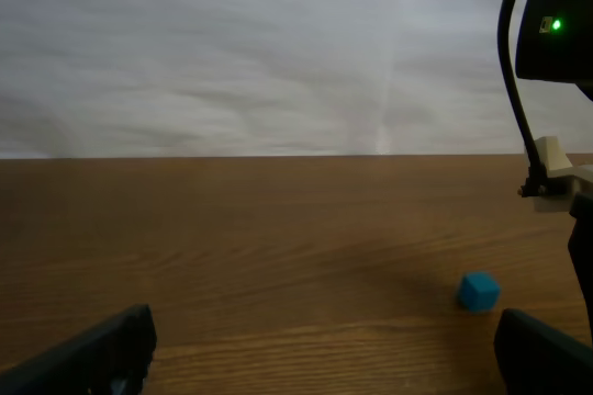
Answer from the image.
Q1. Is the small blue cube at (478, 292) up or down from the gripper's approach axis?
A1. Down.

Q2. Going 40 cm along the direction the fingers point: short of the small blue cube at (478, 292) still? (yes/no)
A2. No.

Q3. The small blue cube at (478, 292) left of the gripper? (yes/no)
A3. No.

